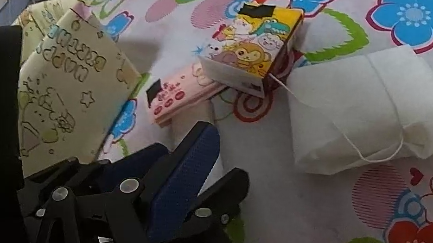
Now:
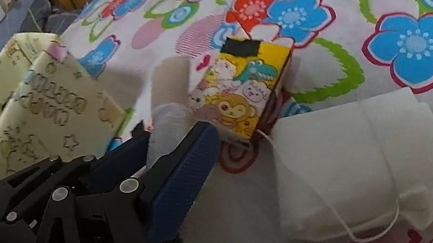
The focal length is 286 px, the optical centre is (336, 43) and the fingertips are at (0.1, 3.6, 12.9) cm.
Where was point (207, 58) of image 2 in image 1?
[223, 26]
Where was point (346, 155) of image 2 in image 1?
[356, 93]
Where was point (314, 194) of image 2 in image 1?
[328, 124]
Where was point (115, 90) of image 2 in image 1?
[131, 56]
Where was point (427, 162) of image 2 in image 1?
[427, 101]
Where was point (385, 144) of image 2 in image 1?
[390, 86]
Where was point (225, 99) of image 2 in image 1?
[241, 46]
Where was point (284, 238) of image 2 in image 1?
[297, 174]
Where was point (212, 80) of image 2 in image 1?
[230, 34]
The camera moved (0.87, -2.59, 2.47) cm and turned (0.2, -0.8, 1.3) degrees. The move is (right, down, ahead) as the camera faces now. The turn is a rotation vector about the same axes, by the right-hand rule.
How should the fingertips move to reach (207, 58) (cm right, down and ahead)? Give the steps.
In image 1: (223, 26)
Lens distortion: too large to triangulate
Depth ≈ 23.2 cm
Right of the camera ≈ -11.2 cm
Down from the camera ≈ 1.3 cm
From the fingertips = (right, down, depth) − fingertips = (-11.2, 1.3, 23.2) − (0.1, 3.6, 12.9) = (-11.3, -2.3, 10.3) cm
Between the fingers? no
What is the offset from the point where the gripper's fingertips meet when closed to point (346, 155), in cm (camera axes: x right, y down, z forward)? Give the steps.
In image 1: (356, 93)
Lens distortion: too large to triangulate
Depth ≈ 13.0 cm
Right of the camera ≈ 0.5 cm
Down from the camera ≈ 5.4 cm
From the fingertips = (right, down, depth) − fingertips = (0.5, 5.4, 13.0) − (0.1, 3.6, 12.9) = (0.4, 1.8, 0.1) cm
Between the fingers? maybe
